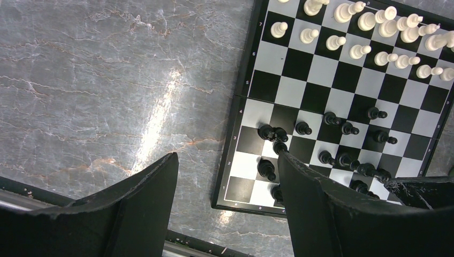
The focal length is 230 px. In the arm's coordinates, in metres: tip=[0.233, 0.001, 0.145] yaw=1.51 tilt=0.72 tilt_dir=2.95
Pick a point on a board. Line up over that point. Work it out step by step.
Board: at (292, 88)
Going straight down, the gripper lands at: (215, 126)
Error right in the image: about 0.087 m
Error up in the image: about 0.045 m
Image right, in the arm's axes = (cos(yaw), sin(yaw)) = (cos(1.51), sin(1.51)) = (0.061, 0.998)
Image up, in the arm's axes = (-sin(yaw), cos(yaw)) = (-0.998, 0.061)
Move = error right * image right + error up * image up = 0.087 * (0.061, 0.998) + 0.045 * (-0.998, 0.061) = (-0.040, 0.090) m
New position = tip + move = (0.233, 0.001) + (-0.040, 0.090) = (0.193, 0.091) m
Length of the move = sqrt((-0.040)^2 + 0.090^2) = 0.098 m
Lined up before the move (within 0.02 m)? 0.098 >= 0.02, so no
